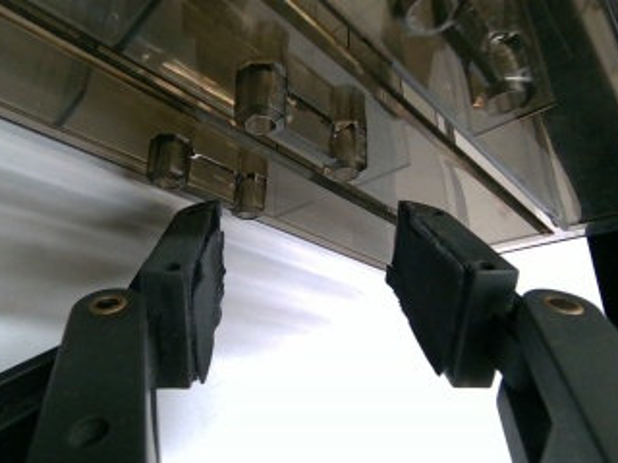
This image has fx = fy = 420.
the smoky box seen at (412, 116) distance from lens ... 94 millimetres
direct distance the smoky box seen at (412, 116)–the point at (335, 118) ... 17 millimetres
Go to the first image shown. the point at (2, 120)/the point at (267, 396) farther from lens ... The point at (267, 396)
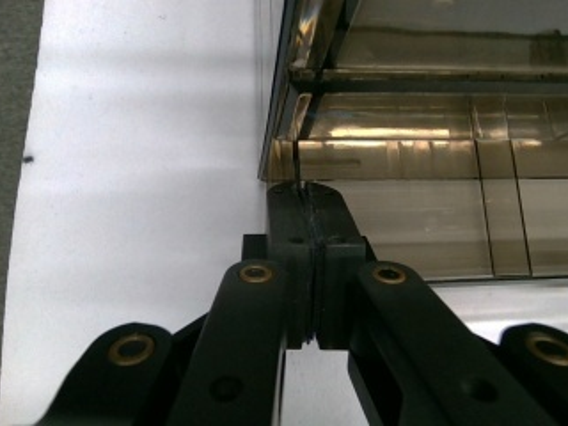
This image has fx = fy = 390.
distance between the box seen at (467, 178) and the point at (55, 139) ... 145 millimetres
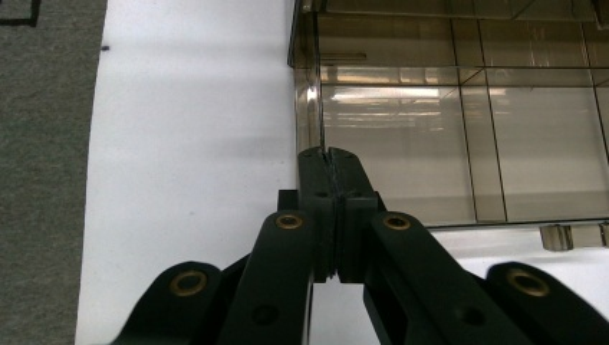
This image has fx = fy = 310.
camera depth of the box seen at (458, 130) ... 139 millimetres
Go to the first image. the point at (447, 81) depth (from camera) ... 84 millimetres
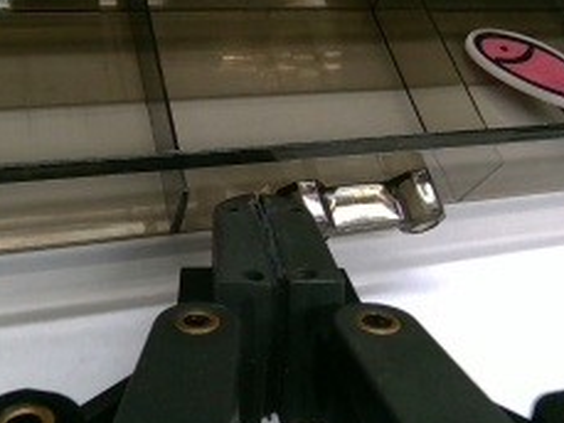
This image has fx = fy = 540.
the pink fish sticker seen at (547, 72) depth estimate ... 163 millimetres
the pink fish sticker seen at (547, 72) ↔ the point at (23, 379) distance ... 158 millimetres
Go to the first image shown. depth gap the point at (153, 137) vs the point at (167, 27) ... 29 millimetres
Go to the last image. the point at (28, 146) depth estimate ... 114 millimetres
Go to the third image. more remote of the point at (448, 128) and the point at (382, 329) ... The point at (448, 128)
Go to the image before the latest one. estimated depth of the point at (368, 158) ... 131 millimetres
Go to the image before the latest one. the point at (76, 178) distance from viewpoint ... 670 millimetres
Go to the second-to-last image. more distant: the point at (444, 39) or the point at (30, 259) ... The point at (30, 259)
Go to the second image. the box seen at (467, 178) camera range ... 137 millimetres
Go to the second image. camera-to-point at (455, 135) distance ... 141 millimetres
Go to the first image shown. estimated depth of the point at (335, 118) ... 92 millimetres
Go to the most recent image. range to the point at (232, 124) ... 133 millimetres
